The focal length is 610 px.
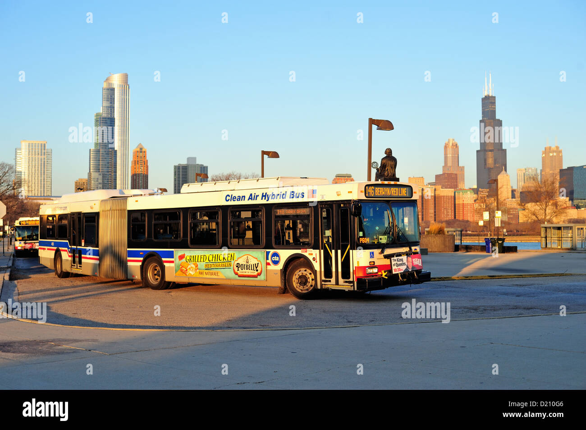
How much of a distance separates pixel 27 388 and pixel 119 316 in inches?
271

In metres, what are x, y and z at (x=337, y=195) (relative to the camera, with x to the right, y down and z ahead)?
(1.14, -0.49, 15.46)

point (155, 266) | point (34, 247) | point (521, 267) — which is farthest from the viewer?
point (34, 247)

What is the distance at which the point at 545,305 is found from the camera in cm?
1444

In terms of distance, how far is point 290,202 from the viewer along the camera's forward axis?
16359 mm

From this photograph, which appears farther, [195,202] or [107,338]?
[195,202]

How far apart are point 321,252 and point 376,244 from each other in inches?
56.2

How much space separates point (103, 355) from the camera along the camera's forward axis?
8656 mm

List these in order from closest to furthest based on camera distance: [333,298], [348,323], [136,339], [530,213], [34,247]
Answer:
[136,339], [348,323], [333,298], [34,247], [530,213]

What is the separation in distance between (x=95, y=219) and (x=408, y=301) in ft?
42.0

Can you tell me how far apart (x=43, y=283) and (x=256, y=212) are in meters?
10.2

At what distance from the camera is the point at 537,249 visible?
2188 inches

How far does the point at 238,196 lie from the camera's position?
17672mm

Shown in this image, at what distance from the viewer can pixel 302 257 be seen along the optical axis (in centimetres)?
1597

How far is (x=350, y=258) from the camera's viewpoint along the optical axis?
1510 centimetres

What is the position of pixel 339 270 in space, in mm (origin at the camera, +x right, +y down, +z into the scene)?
(1160, 1397, 15273)

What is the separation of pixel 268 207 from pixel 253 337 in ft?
23.4

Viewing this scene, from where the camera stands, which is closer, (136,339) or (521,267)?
(136,339)

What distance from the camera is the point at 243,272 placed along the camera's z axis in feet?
56.5

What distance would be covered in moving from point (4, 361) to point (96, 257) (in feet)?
48.0

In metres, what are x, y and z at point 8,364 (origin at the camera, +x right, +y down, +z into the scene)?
(-3.77, 1.98, 8.08)

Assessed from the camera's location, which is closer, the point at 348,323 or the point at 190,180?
the point at 348,323
